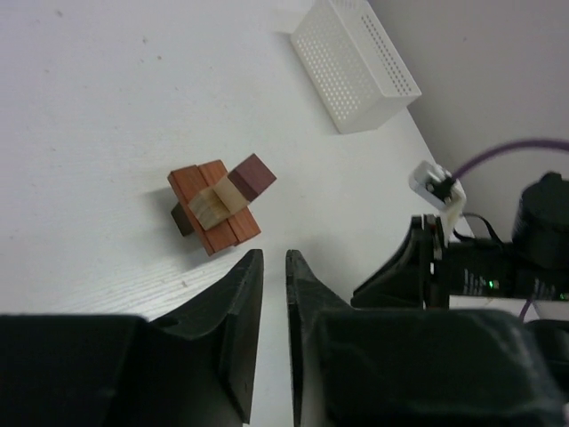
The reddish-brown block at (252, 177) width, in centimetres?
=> The reddish-brown block at (252, 177) is roughly 2.9 centimeters across.
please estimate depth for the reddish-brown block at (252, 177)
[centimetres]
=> From where the picture was taken, the reddish-brown block at (252, 177) is about 27.7 centimeters away.
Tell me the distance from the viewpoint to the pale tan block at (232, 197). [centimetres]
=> Seen from the camera, the pale tan block at (232, 197) lies at a depth of 29.1 centimeters.
